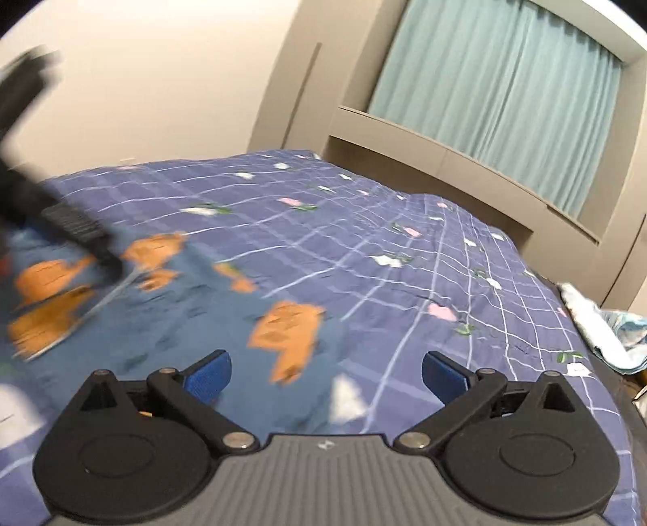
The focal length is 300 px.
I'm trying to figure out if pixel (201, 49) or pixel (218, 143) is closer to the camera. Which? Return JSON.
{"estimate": "pixel (201, 49)"}
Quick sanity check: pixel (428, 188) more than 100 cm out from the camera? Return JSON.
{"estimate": true}
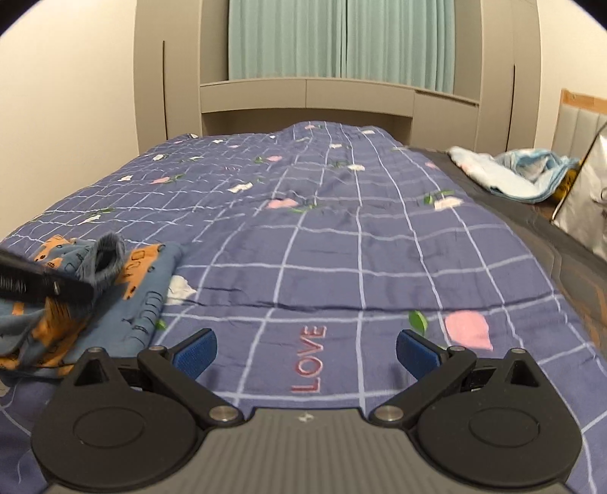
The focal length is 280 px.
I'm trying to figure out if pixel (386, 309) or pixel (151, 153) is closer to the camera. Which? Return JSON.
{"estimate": "pixel (386, 309)"}
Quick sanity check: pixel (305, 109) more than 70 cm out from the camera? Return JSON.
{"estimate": true}
